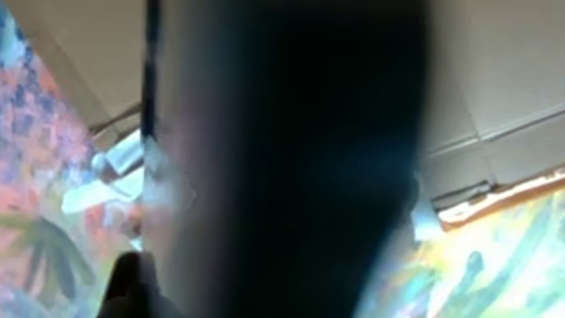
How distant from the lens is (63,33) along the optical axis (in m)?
0.924

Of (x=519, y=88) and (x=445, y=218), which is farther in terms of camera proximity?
(x=445, y=218)

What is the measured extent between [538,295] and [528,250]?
0.124 m

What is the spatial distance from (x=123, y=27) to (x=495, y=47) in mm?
597

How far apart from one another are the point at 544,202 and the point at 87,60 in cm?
85.5

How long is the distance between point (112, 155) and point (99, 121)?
0.075 metres

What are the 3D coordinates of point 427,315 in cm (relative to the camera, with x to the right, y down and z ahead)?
(29.3, 32.3, 130.3)

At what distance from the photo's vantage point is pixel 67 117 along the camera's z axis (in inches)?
39.89

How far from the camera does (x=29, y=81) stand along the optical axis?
0.969m

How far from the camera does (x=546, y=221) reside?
46.24 inches

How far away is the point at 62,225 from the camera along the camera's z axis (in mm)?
1147

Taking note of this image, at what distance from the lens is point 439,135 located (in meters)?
1.064

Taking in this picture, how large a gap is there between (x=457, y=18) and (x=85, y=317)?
3.208 ft

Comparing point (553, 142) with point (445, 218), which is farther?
point (445, 218)

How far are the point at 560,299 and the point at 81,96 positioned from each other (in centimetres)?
101.9

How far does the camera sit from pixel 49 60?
0.949 m

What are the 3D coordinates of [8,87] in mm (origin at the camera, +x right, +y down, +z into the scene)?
(-487, -127, 974)

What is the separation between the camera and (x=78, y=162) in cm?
106.6

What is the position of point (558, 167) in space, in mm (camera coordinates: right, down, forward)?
(472, 13, 1108)

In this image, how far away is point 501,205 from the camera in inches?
45.03
